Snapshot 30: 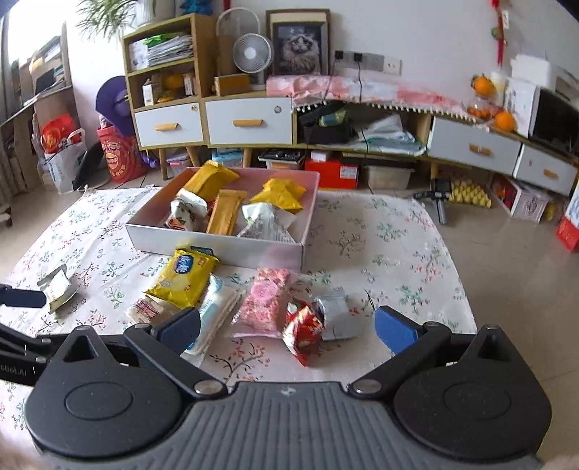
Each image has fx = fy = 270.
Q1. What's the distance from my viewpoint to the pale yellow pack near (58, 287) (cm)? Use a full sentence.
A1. Looking through the camera, the pale yellow pack near (58, 287) is about 27.5 cm away.

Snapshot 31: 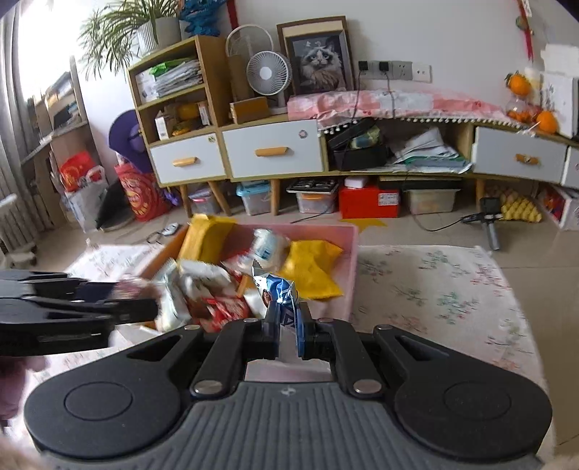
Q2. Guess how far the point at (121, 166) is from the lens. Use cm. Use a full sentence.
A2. From where the picture was taken, the point at (121, 166) is about 118.5 cm away.

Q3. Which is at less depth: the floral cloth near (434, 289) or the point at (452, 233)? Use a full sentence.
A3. In the comparison between the floral cloth near (434, 289) and the point at (452, 233), the closer to the camera is the floral cloth near (434, 289).

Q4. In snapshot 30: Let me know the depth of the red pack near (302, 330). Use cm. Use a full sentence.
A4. The red pack near (302, 330) is at a depth of 21.7 cm.

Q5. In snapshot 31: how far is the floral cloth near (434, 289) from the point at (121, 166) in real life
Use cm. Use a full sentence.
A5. The floral cloth near (434, 289) lies at a distance from the point at (121, 166) of about 146.7 cm.

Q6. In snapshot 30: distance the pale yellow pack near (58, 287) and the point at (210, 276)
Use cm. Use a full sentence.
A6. The vector from the pale yellow pack near (58, 287) to the point at (210, 276) has a length of 24.1 cm.

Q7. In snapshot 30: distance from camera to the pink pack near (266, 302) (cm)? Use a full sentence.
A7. The pink pack near (266, 302) lies at roughly 25.4 cm from the camera.

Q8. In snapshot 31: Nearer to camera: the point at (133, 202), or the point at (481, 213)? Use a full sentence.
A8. Of the point at (133, 202) and the point at (481, 213), the shallower in depth is the point at (481, 213).

